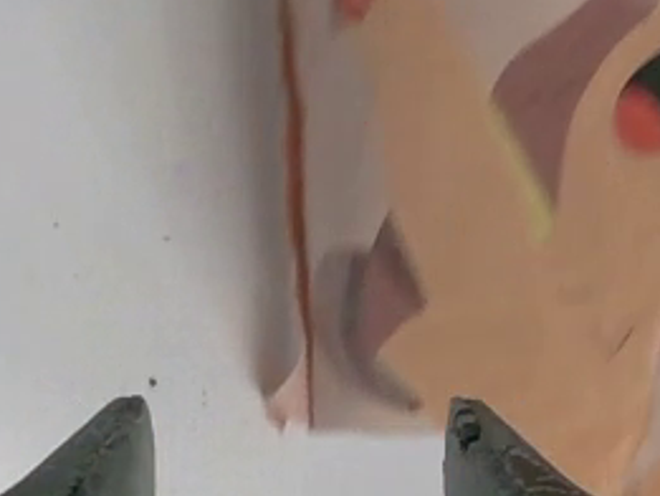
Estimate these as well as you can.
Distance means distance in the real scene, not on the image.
Let me check the distance from the spot at pixel (104, 173) to the spot at pixel (233, 456).
=> 11.3 centimetres
Estimate the distance that separates the spot at pixel (395, 261) and the spot at pixel (82, 201).
=> 8.6 centimetres
which is deeper the spot at pixel (233, 456) or the spot at pixel (395, 261)
=> The spot at pixel (233, 456)
What's the z-distance of the spot at pixel (522, 363) from the camera?
=> 28.7 centimetres
How far do you reckon the spot at pixel (522, 363) is from the spot at pixel (362, 77)?
=> 8.5 centimetres
Depth estimate for the spot at pixel (426, 292), please.
=> 29.2 centimetres
